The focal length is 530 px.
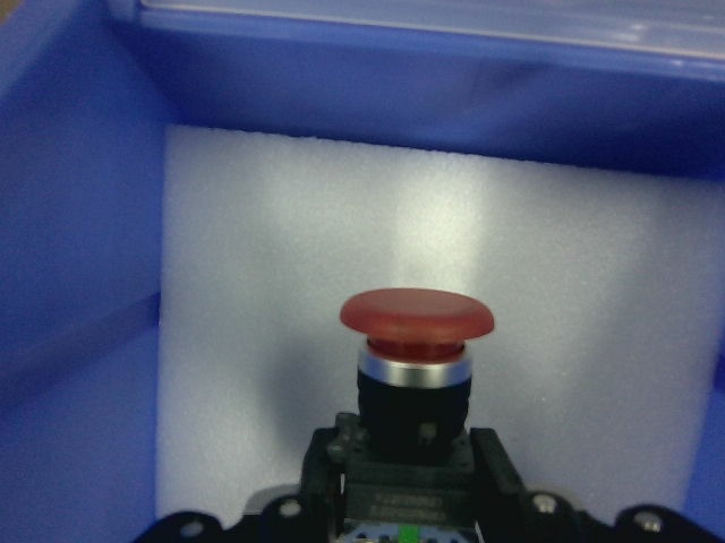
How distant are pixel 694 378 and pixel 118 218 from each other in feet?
0.579

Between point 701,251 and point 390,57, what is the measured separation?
112mm

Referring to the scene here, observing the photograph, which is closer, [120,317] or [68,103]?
[68,103]

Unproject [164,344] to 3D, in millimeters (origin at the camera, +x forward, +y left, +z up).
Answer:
(170, 65, -24)

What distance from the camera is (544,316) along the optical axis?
164mm

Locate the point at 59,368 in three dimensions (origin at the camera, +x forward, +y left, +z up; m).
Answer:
(0.123, 0.071, -0.023)

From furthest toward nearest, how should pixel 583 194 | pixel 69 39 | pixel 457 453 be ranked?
1. pixel 583 194
2. pixel 457 453
3. pixel 69 39

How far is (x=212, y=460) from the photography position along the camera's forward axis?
17.6 centimetres

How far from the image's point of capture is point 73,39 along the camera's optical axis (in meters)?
0.110

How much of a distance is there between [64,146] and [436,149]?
0.328 ft

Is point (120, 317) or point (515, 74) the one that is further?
point (120, 317)

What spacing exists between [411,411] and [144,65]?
11.1 centimetres

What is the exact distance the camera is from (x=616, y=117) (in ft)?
0.447

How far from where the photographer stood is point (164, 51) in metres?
0.129

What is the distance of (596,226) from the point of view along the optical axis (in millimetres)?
160

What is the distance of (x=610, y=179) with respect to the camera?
15.8cm

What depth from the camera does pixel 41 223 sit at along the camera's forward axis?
0.360 ft

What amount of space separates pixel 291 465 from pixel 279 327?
0.155 ft

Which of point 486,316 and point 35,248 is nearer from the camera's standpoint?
point 35,248

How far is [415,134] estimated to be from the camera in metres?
0.155

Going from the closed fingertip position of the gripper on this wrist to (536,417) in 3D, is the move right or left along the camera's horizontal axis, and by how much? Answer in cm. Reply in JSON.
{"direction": "right", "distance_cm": 4.3}

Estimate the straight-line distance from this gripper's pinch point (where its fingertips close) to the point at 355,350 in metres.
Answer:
0.037

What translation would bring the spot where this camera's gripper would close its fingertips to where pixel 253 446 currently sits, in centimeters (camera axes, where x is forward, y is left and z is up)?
(1.4, 4.9, 0.0)

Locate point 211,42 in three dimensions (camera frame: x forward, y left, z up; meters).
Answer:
(0.124, 0.036, 0.054)

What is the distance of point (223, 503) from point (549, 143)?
156 millimetres

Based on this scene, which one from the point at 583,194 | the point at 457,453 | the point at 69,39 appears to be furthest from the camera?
the point at 583,194
